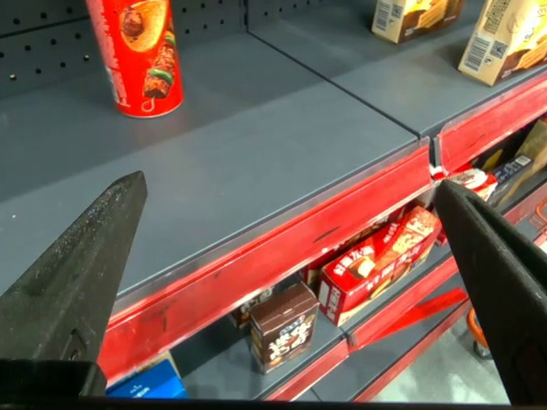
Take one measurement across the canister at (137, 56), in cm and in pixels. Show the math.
Physical size ≈ 6.1 cm
Edges: (103, 61), (177, 51)
Size in pixels = √((177 − 103)² + (61 − 51)²) = 75 px
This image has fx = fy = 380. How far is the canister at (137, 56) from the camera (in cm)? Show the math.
Distance from the camera = focal length × physical size ÷ size in pixels = 380 × 6.1 ÷ 75 = 30.9 cm
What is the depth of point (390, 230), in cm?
64.2
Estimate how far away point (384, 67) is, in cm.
41.6
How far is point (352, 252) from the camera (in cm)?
61.4
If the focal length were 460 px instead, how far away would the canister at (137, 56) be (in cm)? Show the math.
Distance from the camera = focal length × physical size ÷ size in pixels = 460 × 6.1 ÷ 75 = 37.4 cm
